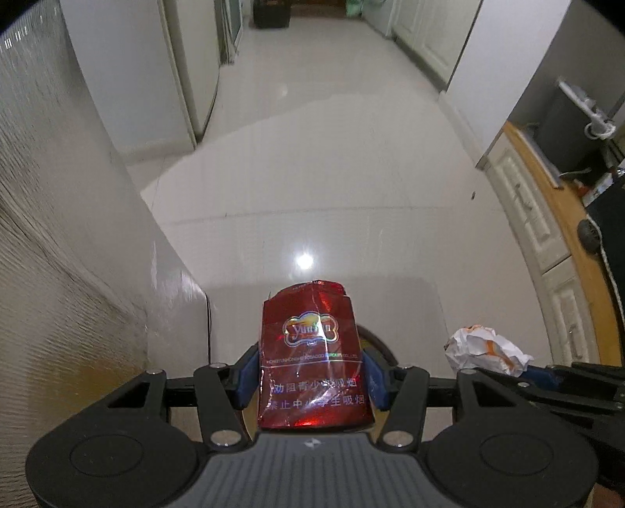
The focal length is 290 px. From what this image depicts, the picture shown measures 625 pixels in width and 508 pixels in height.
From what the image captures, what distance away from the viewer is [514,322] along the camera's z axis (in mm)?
716

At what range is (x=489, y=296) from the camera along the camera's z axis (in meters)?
0.741

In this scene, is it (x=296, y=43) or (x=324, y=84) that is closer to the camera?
(x=324, y=84)

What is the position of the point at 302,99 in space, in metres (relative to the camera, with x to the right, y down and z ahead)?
(-0.042, -0.764, 1.018)

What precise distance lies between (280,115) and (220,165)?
1.095 ft

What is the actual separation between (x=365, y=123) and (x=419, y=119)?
10.67 inches

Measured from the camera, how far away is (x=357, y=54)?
4.158 feet

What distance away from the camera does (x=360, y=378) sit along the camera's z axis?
0.126 m

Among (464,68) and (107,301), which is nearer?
(107,301)

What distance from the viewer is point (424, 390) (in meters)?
0.085

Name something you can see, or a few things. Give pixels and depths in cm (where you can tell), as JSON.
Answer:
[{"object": "crumpled red cigarette pack", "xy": [313, 352], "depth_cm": 13.2}, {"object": "silver-sided table", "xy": [59, 235]}]

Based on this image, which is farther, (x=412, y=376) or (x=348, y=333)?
(x=348, y=333)

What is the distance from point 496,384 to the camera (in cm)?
8.0

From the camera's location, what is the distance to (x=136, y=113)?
65.7cm

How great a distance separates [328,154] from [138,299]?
0.792 m

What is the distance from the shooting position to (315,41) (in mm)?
1310

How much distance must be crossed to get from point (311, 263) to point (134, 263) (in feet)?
1.633

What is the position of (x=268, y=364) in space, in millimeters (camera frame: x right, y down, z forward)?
(-21, 37, 134)
